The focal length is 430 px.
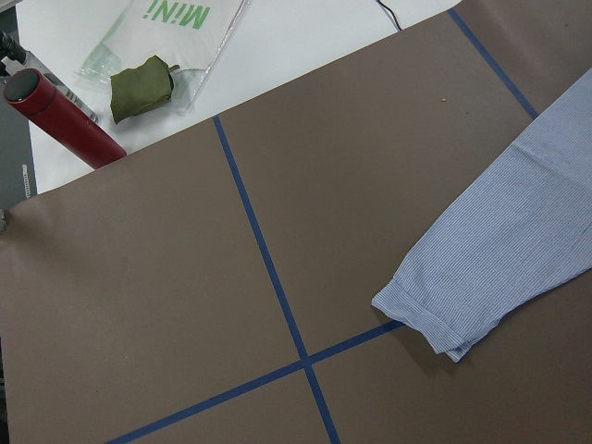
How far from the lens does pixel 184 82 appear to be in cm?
84.6

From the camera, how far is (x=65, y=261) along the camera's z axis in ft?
2.081

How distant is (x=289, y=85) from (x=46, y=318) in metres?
0.493

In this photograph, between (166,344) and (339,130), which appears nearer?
(166,344)

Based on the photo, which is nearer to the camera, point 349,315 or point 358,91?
point 349,315

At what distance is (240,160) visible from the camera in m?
0.638

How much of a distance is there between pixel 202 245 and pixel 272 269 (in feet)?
0.359

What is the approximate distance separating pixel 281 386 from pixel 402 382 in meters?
0.140

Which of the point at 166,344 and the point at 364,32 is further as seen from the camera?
the point at 364,32

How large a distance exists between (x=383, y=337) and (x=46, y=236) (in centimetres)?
52.0

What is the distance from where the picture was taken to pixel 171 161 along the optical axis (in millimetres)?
662

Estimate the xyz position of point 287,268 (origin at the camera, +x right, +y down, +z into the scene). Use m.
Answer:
(-0.012, 0.058, 0.561)

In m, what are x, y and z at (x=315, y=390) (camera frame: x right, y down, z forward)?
(0.023, 0.193, 0.499)

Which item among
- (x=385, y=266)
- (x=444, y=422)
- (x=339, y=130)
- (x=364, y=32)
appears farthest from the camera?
(x=364, y=32)

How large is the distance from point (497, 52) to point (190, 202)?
1.619ft

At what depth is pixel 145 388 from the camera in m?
0.540

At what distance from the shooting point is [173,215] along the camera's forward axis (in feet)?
2.053

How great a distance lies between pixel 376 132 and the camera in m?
0.609

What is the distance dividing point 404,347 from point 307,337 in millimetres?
115

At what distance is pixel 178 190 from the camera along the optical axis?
641 millimetres

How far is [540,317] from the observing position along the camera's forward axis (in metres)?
0.480

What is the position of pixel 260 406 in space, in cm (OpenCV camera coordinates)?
(-4.2, 21.3, 50.4)

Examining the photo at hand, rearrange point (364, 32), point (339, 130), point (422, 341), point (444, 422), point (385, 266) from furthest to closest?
point (364, 32)
point (339, 130)
point (385, 266)
point (422, 341)
point (444, 422)
